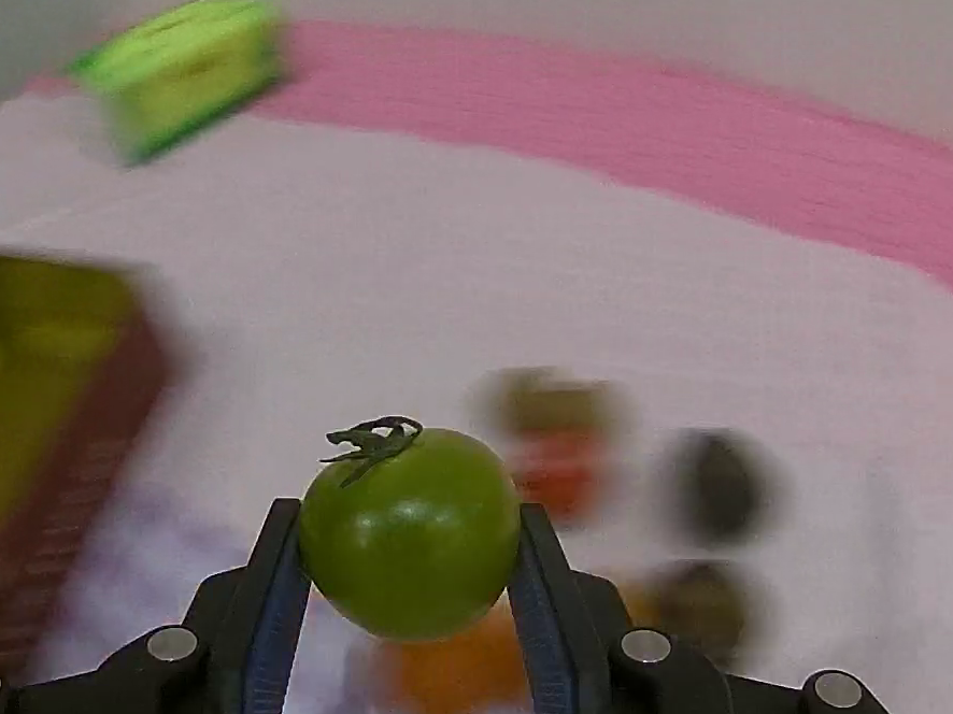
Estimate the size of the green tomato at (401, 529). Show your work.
True size: about 3.5 cm
Opposite edges: (302, 505), (514, 558)
Size in pixels = sqrt((514 - 302)^2 + (558 - 505)^2) = 219 px
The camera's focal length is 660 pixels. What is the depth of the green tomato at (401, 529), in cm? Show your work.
Distance = focal length * true size / size in pixels = 660 * 3.5 / 219 = 10.5 cm
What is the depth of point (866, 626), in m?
0.168
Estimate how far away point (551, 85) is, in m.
0.399
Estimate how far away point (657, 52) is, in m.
0.402
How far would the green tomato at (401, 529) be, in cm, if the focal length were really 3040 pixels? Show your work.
Distance = focal length * true size / size in pixels = 3040 * 3.5 / 219 = 48.6 cm
